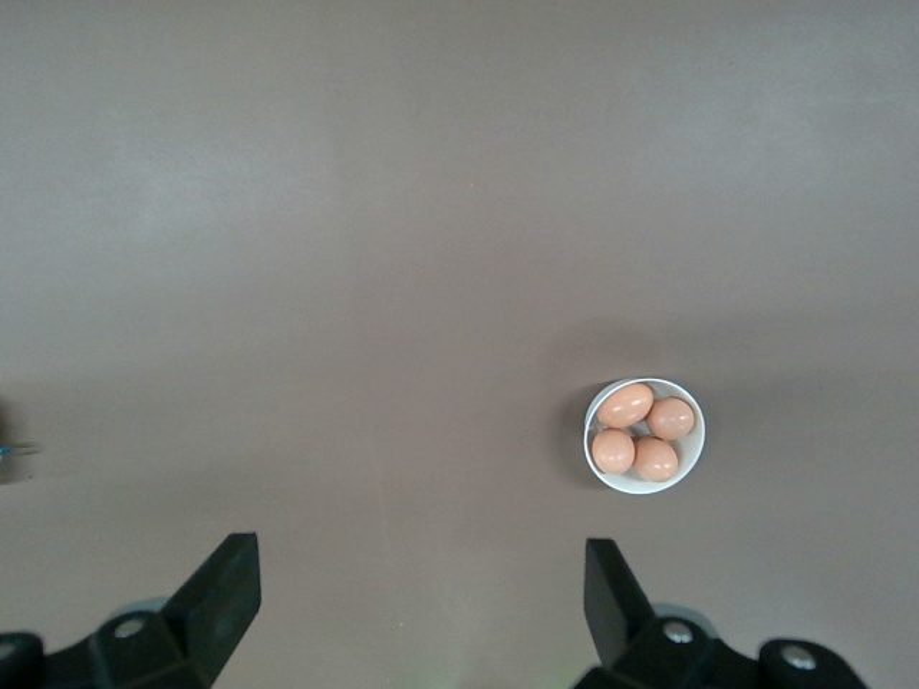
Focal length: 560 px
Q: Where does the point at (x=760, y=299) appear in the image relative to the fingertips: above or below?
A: Above.
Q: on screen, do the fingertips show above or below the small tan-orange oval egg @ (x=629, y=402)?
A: Below.
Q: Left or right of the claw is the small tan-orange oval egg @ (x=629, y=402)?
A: Right.
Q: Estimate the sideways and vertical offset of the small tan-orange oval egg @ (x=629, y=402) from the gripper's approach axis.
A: 17.6 centimetres right; 3.8 centimetres down.
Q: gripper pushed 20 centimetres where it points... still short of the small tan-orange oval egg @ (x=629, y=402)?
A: Yes.
